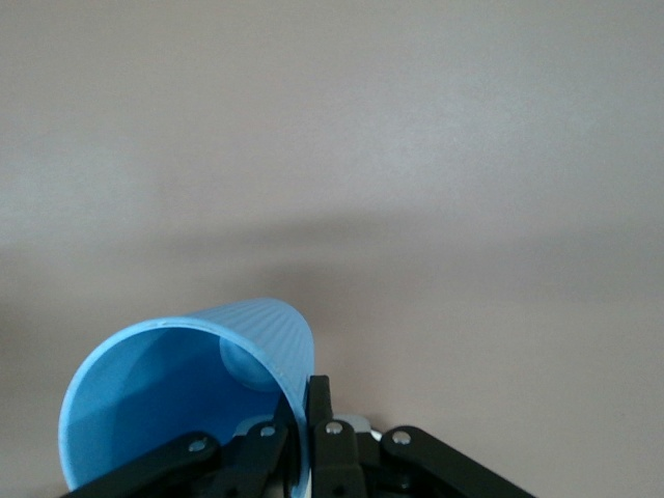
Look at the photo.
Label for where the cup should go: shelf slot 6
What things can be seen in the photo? A blue cup and a black gripper with metal screws are in view against a plain greyish surface.
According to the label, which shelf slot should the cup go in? The cup should go in shelf slot 6.
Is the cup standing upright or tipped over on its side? The cup is tipped on its side, with its open end facing towards the camera.
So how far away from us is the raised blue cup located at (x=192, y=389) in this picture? Approximately 7.8 inches.
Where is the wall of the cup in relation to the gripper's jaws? Between the jaws
